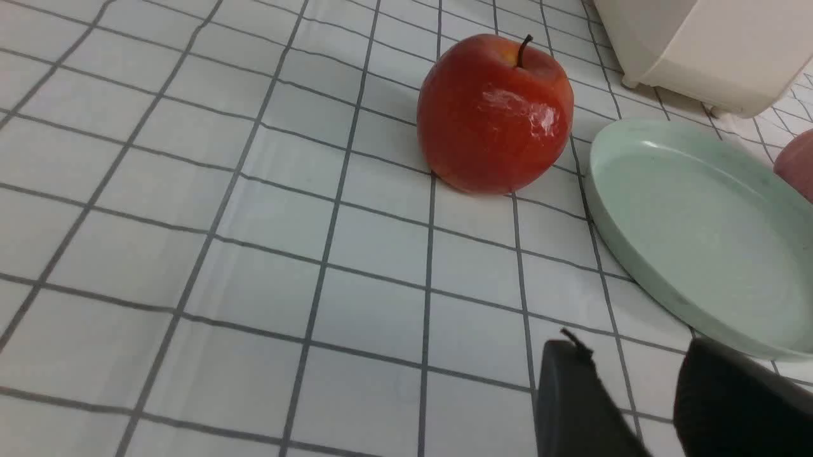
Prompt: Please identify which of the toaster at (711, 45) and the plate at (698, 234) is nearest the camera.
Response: The plate

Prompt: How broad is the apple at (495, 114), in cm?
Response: 7.6 centimeters

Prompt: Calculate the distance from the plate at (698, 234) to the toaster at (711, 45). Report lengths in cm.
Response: 15.0 centimeters

